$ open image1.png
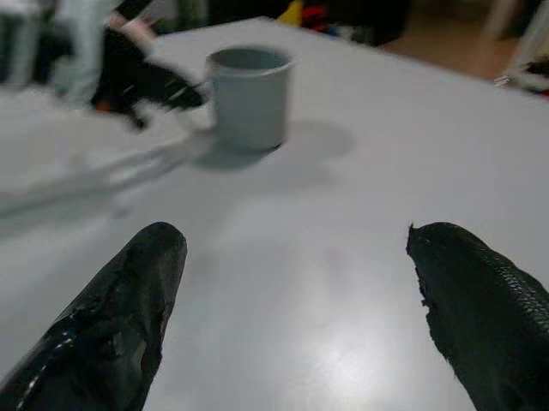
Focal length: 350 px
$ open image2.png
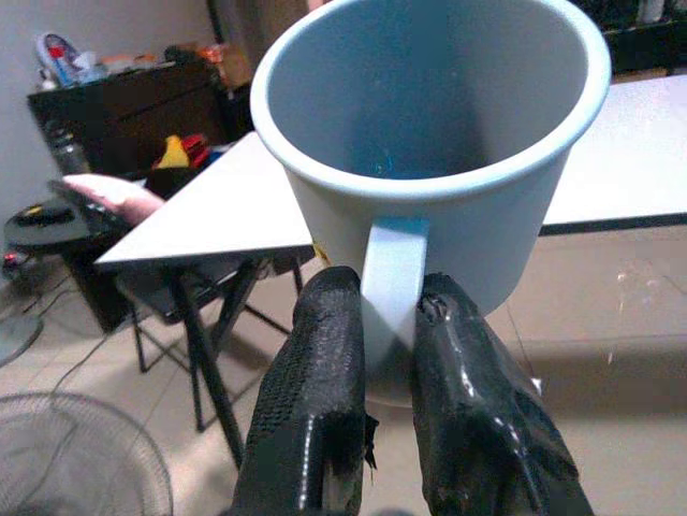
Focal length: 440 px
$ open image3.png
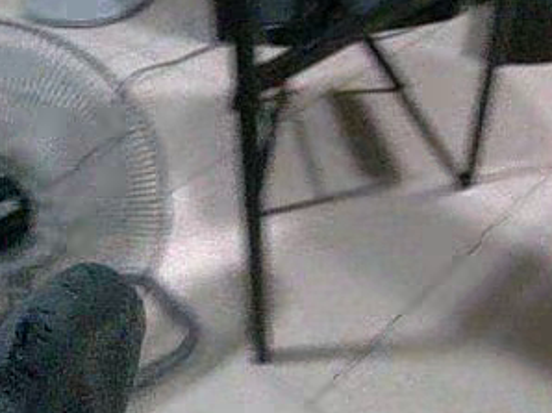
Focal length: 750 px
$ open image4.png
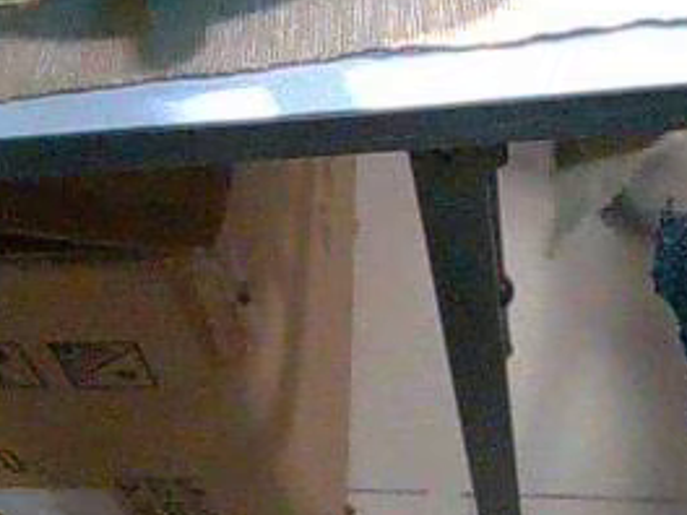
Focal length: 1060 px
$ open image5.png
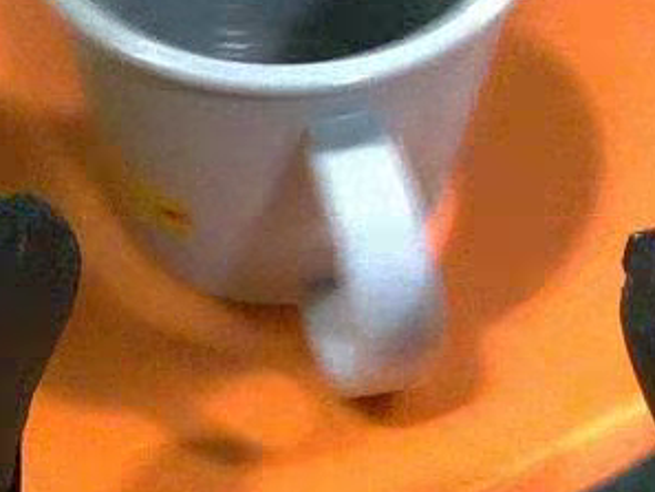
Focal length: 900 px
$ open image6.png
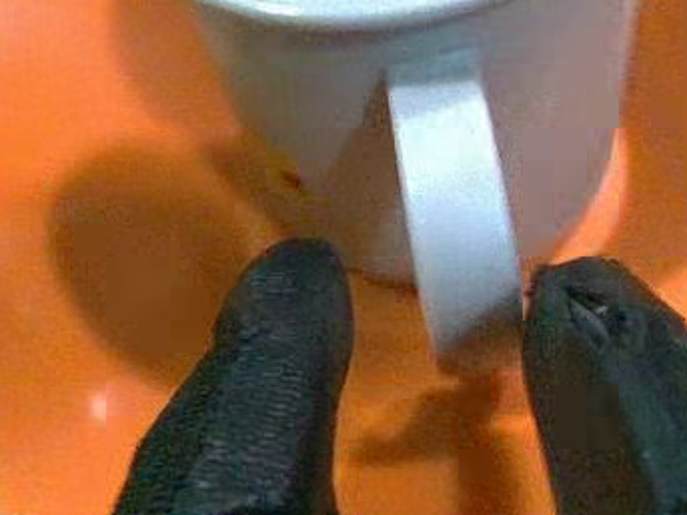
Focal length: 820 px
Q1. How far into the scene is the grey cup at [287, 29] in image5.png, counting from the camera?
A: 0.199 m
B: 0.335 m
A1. A

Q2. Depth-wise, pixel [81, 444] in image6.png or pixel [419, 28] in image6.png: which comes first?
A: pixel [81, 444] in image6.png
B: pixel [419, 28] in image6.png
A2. B

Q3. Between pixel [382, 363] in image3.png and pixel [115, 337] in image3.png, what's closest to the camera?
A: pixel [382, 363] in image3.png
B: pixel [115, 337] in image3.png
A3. B

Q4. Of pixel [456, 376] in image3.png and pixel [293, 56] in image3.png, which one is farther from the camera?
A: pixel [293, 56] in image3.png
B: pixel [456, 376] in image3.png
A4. B

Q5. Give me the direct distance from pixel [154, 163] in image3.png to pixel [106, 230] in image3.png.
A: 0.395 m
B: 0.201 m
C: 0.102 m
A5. C

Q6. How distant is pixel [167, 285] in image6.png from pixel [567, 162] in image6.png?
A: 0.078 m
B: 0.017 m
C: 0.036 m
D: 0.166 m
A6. A

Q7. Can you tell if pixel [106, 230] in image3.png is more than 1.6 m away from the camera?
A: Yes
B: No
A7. B

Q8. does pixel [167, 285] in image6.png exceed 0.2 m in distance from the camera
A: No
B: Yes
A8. A

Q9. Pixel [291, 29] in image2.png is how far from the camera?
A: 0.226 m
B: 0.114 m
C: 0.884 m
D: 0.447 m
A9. B

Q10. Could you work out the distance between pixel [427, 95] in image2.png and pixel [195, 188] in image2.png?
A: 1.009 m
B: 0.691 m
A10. B

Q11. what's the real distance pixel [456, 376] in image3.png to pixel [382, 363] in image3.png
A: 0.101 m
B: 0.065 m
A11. A

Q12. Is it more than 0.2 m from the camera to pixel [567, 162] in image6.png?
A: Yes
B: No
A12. B

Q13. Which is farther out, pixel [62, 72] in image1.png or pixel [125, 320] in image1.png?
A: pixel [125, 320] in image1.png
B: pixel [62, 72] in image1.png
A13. B

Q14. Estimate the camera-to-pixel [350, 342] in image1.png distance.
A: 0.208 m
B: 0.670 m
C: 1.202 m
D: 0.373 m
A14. A

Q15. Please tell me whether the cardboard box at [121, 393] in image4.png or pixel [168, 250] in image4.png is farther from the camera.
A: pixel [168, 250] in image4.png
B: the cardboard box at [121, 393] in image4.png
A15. B

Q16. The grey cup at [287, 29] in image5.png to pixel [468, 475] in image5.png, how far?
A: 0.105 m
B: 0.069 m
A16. A

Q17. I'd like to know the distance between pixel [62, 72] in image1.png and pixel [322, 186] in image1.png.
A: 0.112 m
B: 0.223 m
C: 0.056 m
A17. B

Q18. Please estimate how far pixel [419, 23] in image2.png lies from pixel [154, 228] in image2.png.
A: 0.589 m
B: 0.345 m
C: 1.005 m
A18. A

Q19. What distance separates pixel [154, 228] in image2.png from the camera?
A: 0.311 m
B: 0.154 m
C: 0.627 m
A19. C

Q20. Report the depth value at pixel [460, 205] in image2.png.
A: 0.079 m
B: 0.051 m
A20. A

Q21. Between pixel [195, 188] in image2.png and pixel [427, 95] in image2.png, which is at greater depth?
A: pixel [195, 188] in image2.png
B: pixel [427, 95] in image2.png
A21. A

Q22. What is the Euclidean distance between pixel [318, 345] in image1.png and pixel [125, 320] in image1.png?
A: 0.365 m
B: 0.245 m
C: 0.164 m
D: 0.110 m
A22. C

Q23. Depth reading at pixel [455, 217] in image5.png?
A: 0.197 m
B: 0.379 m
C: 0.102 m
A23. A

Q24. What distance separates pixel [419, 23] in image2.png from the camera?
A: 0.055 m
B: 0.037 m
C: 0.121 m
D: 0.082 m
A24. C

